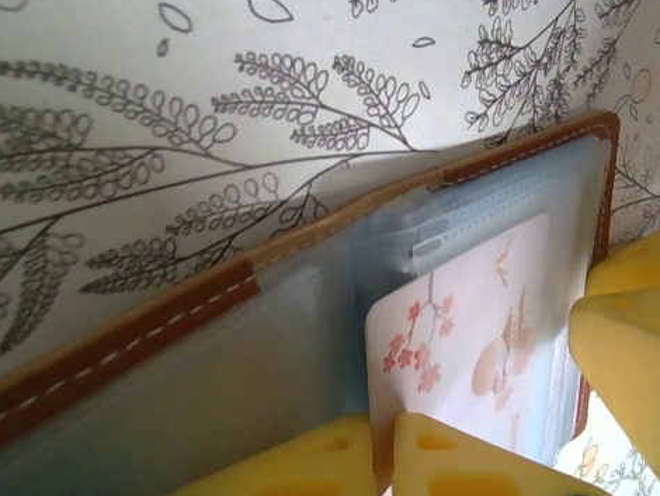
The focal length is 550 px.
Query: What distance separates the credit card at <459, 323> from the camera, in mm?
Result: 102 mm
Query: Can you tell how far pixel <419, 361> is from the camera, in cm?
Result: 9.6 cm
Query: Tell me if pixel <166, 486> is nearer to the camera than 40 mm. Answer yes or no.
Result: no
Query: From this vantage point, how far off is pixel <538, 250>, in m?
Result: 0.117 m
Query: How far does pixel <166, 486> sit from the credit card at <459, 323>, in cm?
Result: 5.7 cm
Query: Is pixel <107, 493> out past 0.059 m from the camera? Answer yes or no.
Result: yes
